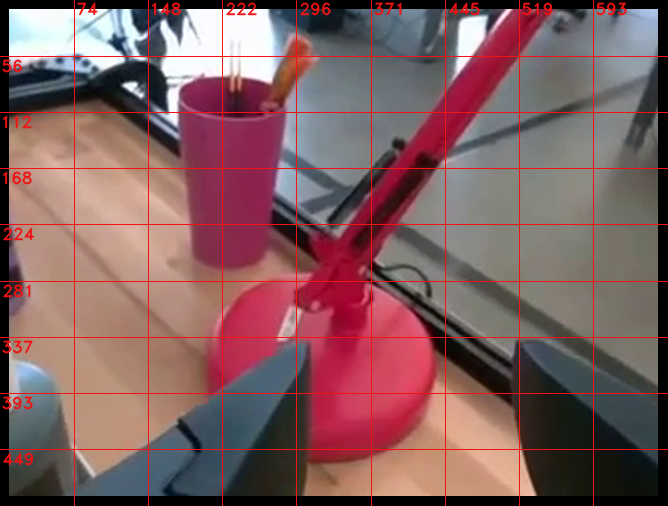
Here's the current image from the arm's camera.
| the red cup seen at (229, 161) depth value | 17.9 inches. |
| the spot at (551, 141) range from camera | 109.3 inches. |
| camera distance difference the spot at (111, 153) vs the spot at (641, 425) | 21.9 inches. |
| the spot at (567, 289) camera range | 76.6 inches. |
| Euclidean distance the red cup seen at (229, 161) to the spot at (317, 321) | 5.0 inches. |
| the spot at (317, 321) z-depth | 16.9 inches. |
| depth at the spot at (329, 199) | 87.8 inches. |
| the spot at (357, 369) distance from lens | 15.7 inches. |
